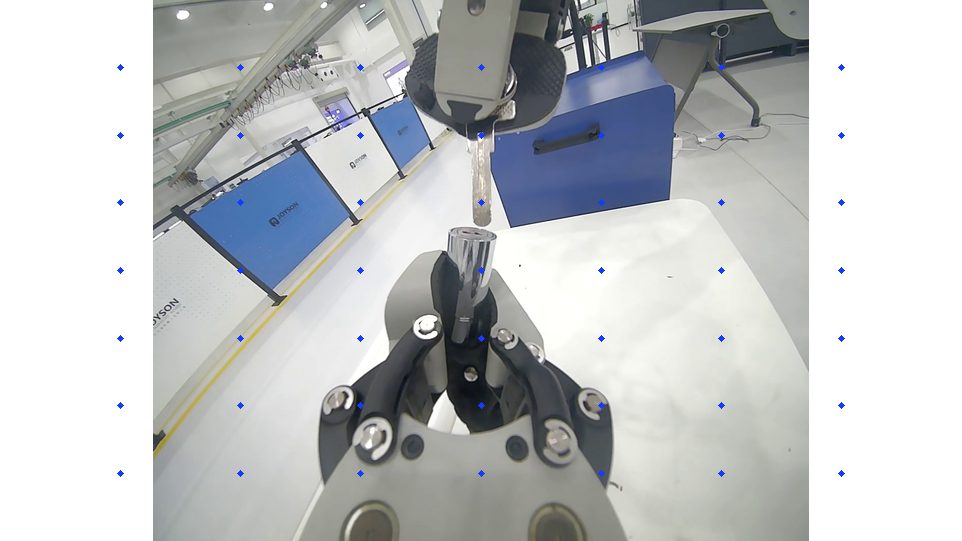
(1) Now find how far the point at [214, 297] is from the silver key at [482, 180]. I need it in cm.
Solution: 347.9 cm.
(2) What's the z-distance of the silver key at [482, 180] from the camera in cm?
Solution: 9.3 cm.
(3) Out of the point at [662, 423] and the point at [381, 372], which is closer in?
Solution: The point at [381, 372].
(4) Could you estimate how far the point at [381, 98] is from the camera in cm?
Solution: 529.4 cm.
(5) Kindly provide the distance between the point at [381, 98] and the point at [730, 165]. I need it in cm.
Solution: 618.3 cm.
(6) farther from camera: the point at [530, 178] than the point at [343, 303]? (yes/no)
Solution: No.
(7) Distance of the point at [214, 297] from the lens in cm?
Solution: 237.3 cm.
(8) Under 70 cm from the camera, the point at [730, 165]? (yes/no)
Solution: No.
